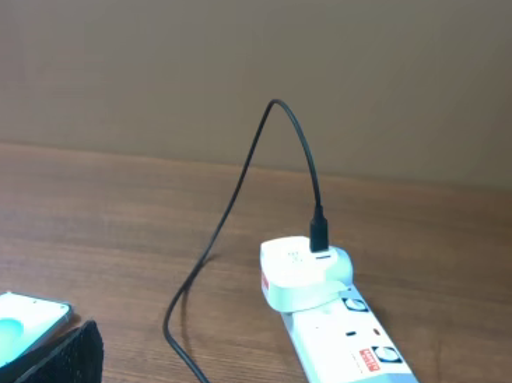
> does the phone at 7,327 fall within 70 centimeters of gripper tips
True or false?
true
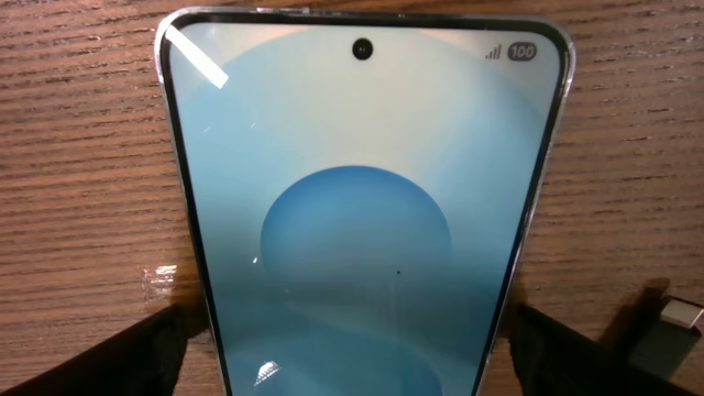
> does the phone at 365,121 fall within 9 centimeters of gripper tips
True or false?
true
